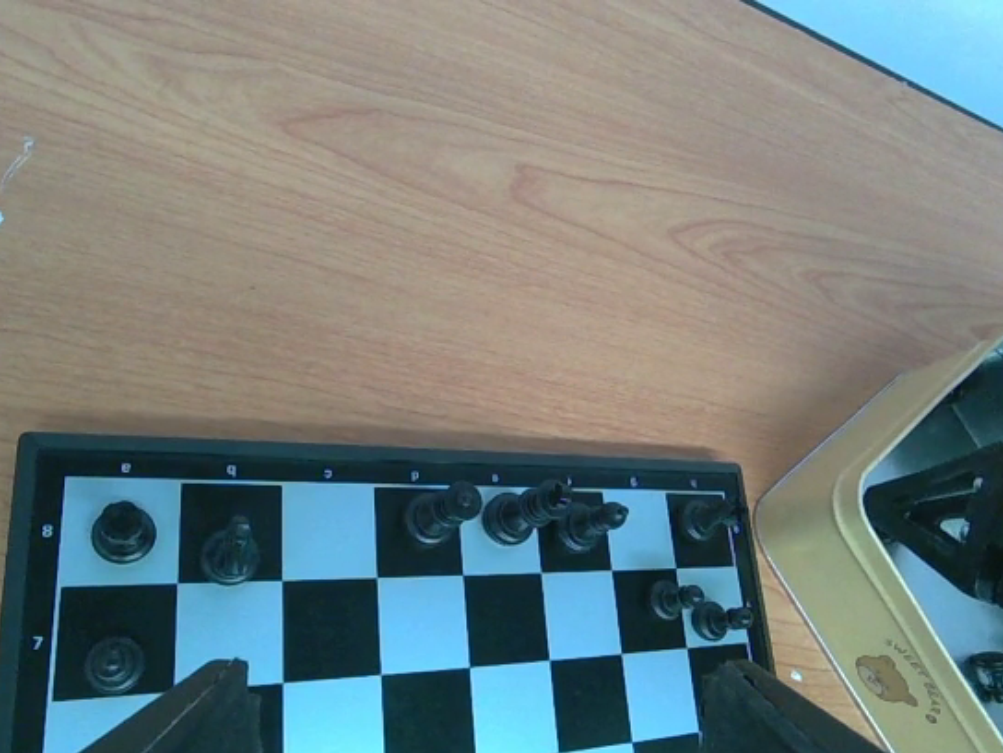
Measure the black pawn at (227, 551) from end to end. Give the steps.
Actual span ≈ 1.7 cm
Edge pixels: (219, 529), (238, 581)
Span in the image = √((238 - 219)² + (581 - 529)²) = 55 px
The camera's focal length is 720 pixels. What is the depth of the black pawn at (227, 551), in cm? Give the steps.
Distance = focal length × actual span / span in the image = 720 × 1.7 / 55 = 22.3 cm
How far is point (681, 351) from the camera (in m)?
0.35
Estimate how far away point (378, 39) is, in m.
0.33
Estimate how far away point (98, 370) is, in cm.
24.4
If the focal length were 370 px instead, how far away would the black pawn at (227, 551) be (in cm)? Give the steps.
Distance = focal length × actual span / span in the image = 370 × 1.7 / 55 = 11.4 cm
